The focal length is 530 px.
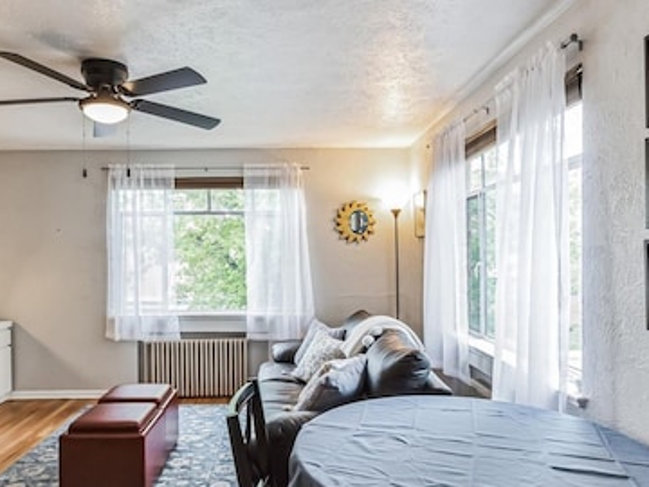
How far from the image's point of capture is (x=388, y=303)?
534 centimetres

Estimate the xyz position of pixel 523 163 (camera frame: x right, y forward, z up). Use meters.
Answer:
(0.92, 2.59, 0.37)

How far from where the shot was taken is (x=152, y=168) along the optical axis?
198 inches

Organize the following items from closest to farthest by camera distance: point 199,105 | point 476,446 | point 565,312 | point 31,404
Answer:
point 476,446 → point 565,312 → point 199,105 → point 31,404

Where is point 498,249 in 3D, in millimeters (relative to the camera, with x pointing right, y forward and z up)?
(918, 2917, -41)

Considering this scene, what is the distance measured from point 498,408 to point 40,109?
355 cm

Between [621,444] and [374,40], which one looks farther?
[374,40]

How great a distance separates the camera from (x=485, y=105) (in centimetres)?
335

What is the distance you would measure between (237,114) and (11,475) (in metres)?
2.92

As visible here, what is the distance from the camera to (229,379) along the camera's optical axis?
5.11 meters

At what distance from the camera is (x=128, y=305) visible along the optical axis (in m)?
4.97

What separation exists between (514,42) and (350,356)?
2076 mm

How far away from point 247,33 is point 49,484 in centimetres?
286

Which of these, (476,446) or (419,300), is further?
(419,300)

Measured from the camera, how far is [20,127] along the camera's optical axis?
418cm

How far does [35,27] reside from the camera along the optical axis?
7.78 feet

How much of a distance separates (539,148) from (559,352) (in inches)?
35.5

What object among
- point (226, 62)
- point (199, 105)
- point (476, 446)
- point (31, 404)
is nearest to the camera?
point (476, 446)

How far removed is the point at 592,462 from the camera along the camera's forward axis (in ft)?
5.38

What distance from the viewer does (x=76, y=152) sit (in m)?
5.12

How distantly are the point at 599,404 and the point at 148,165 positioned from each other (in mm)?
4304

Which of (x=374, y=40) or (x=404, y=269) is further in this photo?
(x=404, y=269)

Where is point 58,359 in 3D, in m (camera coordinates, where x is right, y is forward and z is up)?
(-2.66, 5.03, -1.17)
